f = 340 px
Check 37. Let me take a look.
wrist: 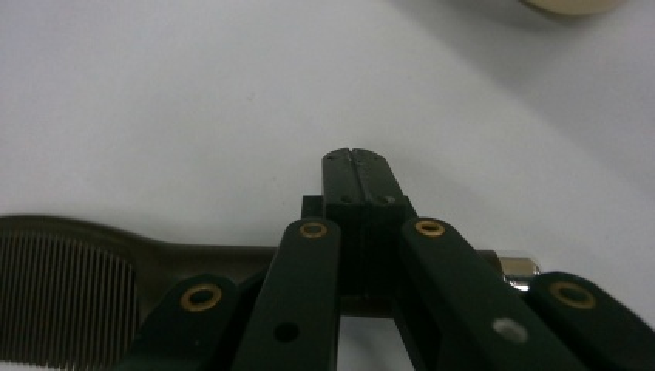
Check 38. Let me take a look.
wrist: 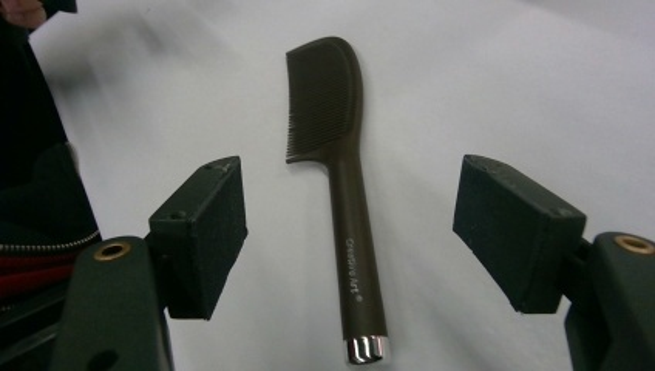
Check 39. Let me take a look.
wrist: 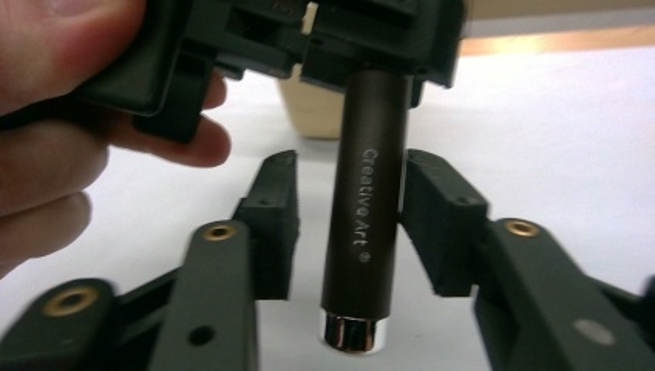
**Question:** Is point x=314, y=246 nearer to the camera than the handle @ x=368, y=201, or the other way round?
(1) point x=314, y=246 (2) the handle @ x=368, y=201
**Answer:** (2) the handle @ x=368, y=201

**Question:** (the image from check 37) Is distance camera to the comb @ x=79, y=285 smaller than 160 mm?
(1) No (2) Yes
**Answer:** (2) Yes

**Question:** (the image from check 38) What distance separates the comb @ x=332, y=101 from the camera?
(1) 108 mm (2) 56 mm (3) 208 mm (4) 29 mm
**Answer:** (3) 208 mm

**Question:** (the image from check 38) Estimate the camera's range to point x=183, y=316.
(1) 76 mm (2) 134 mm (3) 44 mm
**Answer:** (1) 76 mm

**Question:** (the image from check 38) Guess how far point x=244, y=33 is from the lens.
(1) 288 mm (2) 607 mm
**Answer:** (1) 288 mm

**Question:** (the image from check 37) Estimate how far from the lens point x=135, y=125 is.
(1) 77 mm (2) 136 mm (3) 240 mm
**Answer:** (2) 136 mm

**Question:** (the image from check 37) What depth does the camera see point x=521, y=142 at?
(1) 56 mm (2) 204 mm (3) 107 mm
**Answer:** (3) 107 mm

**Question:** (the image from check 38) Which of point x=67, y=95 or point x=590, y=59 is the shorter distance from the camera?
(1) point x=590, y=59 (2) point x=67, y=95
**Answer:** (1) point x=590, y=59

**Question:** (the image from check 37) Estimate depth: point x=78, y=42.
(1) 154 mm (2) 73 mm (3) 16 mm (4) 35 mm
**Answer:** (1) 154 mm

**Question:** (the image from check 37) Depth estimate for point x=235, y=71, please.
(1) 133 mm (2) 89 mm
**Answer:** (1) 133 mm

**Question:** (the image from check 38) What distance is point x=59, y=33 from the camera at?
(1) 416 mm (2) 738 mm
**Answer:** (1) 416 mm

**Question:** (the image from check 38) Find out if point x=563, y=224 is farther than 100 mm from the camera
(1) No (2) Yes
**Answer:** (1) No

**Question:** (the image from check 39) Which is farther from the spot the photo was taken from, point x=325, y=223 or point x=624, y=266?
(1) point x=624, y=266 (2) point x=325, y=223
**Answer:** (2) point x=325, y=223

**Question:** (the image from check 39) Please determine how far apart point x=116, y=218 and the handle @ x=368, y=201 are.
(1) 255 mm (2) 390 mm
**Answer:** (1) 255 mm

